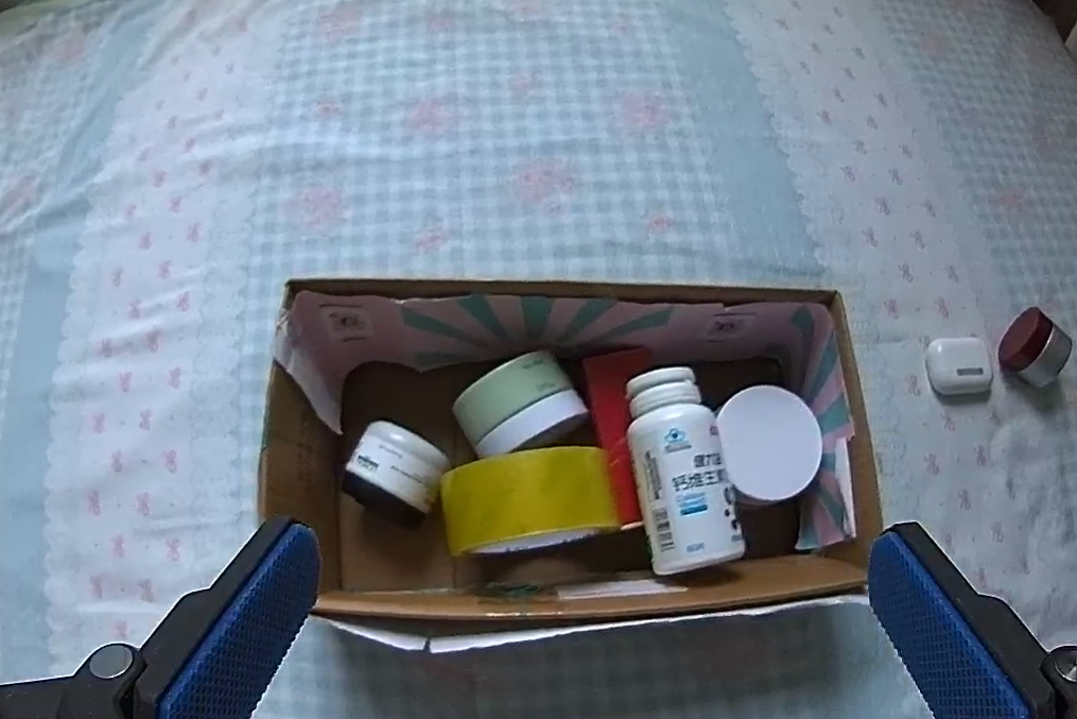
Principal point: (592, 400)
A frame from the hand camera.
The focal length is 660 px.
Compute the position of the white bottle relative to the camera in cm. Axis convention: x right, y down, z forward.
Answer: (4.6, 7.9, 32.2)
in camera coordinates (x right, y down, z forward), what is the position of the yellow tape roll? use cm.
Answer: (-3.6, 7.9, 31.1)
